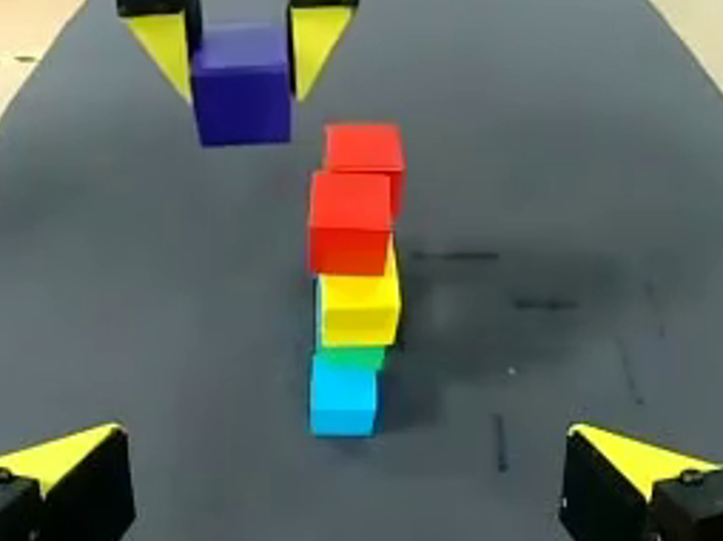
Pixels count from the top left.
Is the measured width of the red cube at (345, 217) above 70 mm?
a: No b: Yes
a

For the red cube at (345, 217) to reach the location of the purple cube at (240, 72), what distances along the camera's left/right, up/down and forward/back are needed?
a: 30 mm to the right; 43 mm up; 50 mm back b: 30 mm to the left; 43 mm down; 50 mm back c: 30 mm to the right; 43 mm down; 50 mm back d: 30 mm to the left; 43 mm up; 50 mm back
d

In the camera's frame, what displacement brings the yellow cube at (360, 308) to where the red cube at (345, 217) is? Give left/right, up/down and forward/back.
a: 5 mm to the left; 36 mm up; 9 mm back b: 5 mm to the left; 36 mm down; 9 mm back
a

